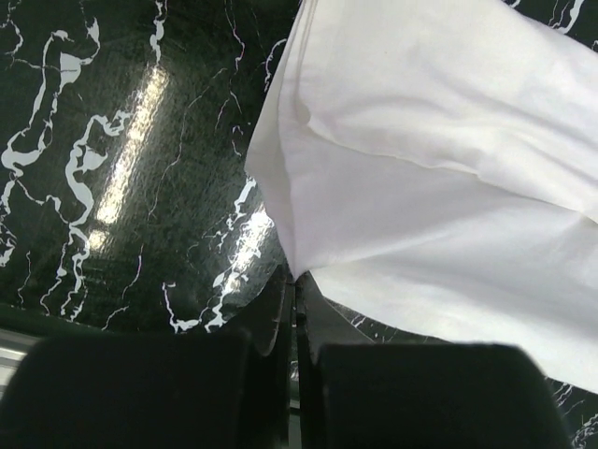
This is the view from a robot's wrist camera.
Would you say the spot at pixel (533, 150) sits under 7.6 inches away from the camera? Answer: No.
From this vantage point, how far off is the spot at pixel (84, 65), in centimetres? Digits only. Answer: 24.4
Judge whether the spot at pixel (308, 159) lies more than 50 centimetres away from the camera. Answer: No.
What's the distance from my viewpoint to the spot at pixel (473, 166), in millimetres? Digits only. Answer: 297
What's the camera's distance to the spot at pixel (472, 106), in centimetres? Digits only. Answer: 29.1
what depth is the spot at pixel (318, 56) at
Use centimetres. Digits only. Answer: 26.5
